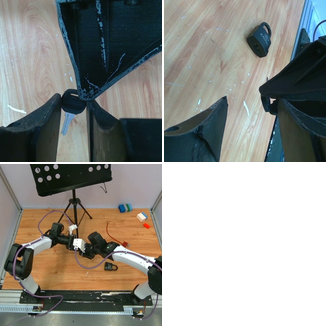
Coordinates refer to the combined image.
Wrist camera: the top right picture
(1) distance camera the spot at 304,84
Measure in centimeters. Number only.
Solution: 13.5
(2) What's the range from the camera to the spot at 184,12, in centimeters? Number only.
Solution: 22.8
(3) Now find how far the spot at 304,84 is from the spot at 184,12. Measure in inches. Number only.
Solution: 8.0
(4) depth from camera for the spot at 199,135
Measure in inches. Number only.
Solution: 2.7
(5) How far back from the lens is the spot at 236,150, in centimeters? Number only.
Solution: 27.9
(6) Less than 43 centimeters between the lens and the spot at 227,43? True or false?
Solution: True
